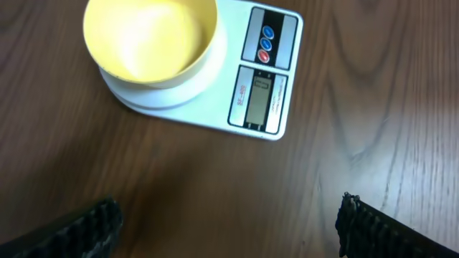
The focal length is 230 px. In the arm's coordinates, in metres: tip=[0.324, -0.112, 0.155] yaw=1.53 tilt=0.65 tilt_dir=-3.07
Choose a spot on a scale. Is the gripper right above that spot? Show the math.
Scale: at (233, 99)
Where the gripper would land: (242, 188)
Error right in the image ≈ -0.009 m
Error up in the image ≈ 0.094 m
Image right, in the arm's axes = (cos(yaw), sin(yaw)) = (cos(1.53), sin(1.53)) = (0.041, 0.999)
Image up, in the arm's axes = (-sin(yaw), cos(yaw)) = (-0.999, 0.041)
Move = error right × image right + error up × image up = -0.009 × (0.041, 0.999) + 0.094 × (-0.999, 0.041) = (-0.094, -0.005) m
Goal = tip + move = (0.324, -0.112) + (-0.094, -0.005) = (0.230, -0.117) m
Distance to move = √((-0.094)² + (-0.005)²) = 0.094 m
Lined up (within 0.02 m)? 0.094 ≥ 0.02, so no
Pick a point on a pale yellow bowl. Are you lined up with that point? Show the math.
Pale yellow bowl: at (148, 36)
Where the gripper would land: (242, 188)
Error right in the image ≈ -0.096 m
Error up in the image ≈ 0.156 m
Image right, in the arm's axes = (cos(yaw), sin(yaw)) = (cos(1.53), sin(1.53)) = (0.041, 0.999)
Image up, in the arm's axes = (-sin(yaw), cos(yaw)) = (-0.999, 0.041)
Move = error right × image right + error up × image up = -0.096 × (0.041, 0.999) + 0.156 × (-0.999, 0.041) = (-0.160, -0.090) m
Goal = tip + move = (0.324, -0.112) + (-0.160, -0.090) = (0.164, -0.202) m
Distance to move = √((-0.160)² + (-0.090)²) = 0.184 m
Lined up (within 0.02 m)? 0.184 ≥ 0.02, so no
